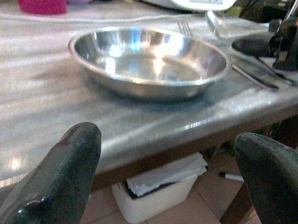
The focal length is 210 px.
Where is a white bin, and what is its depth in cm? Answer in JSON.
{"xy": [157, 186], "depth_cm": 67.4}
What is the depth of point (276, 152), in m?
0.074
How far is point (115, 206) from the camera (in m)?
0.873
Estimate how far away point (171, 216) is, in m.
0.863
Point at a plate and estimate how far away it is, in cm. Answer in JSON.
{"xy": [149, 61], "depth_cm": 23.9}
